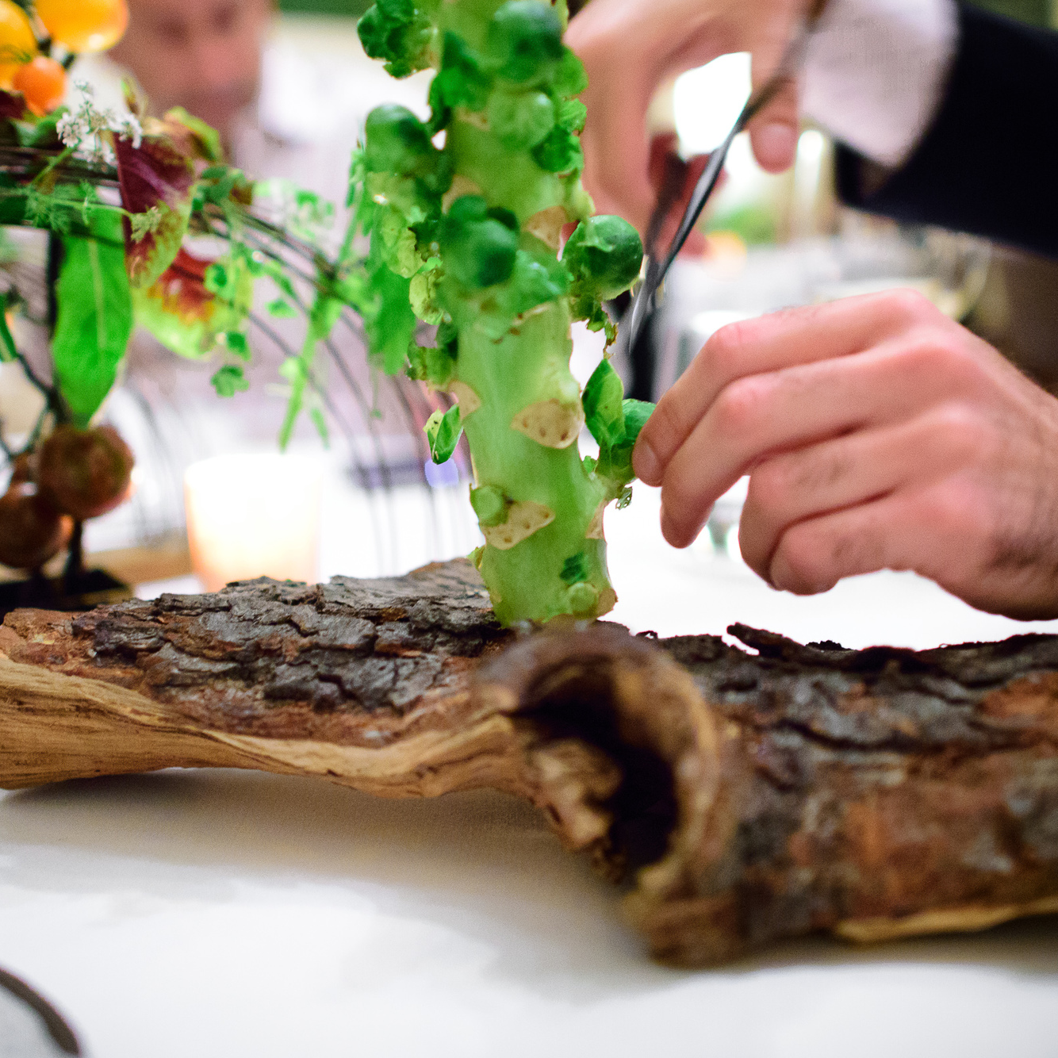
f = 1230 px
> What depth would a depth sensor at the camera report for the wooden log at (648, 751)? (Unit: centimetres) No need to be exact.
31
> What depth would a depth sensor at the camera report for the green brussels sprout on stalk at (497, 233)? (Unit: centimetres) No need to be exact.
31
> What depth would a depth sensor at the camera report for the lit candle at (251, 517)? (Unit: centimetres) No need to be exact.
56
